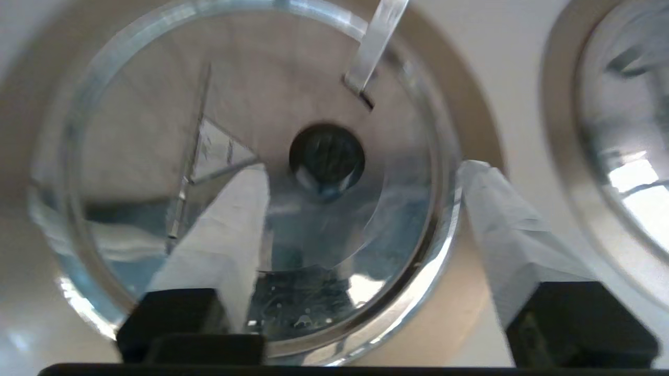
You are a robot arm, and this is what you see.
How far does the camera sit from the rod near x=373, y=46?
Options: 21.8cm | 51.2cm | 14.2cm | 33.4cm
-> 21.8cm
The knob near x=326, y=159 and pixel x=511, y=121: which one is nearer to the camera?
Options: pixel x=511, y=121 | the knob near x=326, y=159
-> the knob near x=326, y=159
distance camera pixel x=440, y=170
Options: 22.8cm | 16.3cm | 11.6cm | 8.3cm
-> 22.8cm
